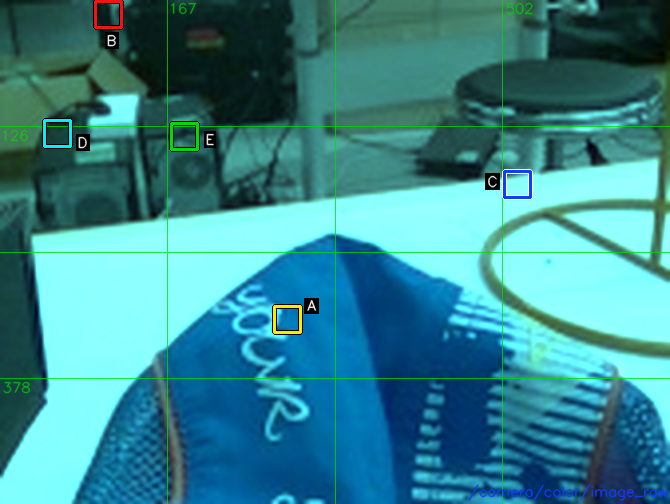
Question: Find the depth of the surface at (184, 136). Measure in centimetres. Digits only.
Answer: 168

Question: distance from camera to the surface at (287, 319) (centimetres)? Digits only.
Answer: 20

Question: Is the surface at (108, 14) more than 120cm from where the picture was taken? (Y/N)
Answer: Y

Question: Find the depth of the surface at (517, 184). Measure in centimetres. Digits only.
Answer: 53

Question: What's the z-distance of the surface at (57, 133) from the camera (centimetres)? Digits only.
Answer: 163

